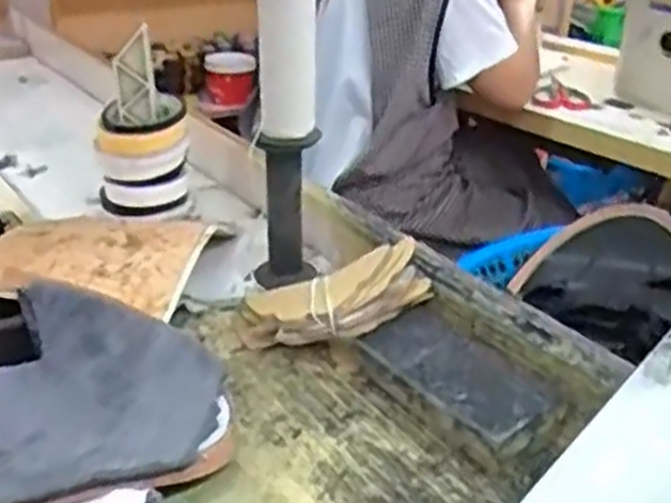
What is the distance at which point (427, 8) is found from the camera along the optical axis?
117.9 centimetres

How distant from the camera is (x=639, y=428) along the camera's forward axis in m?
0.50

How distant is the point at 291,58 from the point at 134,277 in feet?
0.74

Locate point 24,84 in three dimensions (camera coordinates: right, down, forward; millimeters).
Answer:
(-487, -261, 1297)

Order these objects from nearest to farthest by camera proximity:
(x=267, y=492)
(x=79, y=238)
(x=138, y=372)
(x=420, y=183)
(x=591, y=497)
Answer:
(x=591, y=497), (x=267, y=492), (x=138, y=372), (x=79, y=238), (x=420, y=183)

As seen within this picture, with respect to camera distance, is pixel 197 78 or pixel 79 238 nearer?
pixel 79 238

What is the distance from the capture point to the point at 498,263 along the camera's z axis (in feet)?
3.74

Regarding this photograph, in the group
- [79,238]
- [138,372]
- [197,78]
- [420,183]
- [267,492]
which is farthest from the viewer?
[197,78]

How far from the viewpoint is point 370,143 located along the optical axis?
1274mm

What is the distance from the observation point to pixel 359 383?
0.68 metres

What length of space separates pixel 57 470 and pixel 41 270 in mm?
226

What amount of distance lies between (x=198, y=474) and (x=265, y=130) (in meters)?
0.31

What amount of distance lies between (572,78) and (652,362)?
109.6cm

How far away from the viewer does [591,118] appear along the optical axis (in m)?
1.38

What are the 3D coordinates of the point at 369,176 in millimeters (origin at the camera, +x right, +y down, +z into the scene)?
(52, -117, 1305)

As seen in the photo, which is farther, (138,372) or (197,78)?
(197,78)

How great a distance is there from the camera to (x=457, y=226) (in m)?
1.36

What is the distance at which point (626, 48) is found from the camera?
138.9cm

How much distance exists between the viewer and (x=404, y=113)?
126.7 cm

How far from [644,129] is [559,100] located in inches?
5.86

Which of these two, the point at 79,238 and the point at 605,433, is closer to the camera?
the point at 605,433

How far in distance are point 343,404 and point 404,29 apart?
2.303 feet

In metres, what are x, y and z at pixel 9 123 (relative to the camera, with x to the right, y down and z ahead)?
(-0.505, -0.198, 1.283)
